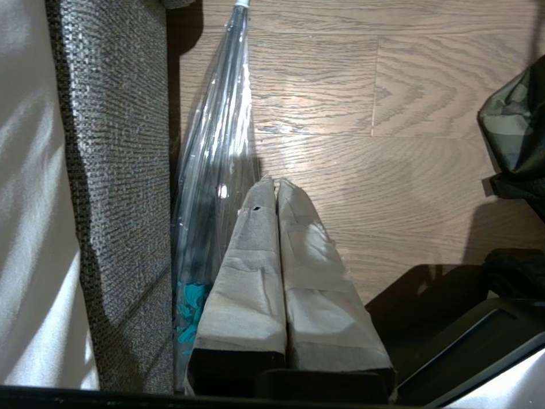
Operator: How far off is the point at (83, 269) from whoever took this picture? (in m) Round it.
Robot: About 0.22 metres.
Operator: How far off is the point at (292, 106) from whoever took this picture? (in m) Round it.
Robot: About 0.52 metres.
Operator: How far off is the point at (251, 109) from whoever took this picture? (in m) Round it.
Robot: About 0.51 metres.
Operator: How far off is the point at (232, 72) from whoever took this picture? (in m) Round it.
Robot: About 0.48 metres.
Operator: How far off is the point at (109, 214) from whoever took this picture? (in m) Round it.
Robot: About 0.24 metres.
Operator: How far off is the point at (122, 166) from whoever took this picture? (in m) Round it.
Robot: About 0.26 metres.
